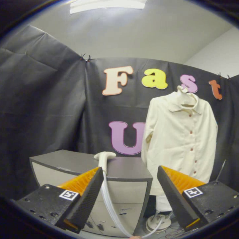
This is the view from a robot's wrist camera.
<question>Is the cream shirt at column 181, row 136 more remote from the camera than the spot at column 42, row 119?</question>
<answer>No.</answer>
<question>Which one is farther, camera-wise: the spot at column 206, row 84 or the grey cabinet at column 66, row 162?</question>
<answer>The spot at column 206, row 84 is the more distant one.</answer>
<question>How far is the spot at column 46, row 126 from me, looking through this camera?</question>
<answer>Somewhere near 64.6 centimetres.</answer>
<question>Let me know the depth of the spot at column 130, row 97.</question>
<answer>It's 87.4 centimetres away.</answer>
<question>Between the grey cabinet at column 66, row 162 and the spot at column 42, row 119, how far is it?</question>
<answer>Estimated: 43.8 centimetres.</answer>
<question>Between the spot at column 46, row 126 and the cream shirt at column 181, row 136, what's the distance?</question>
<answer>83.5 centimetres</answer>
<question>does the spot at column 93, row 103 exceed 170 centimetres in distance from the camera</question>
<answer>No.</answer>
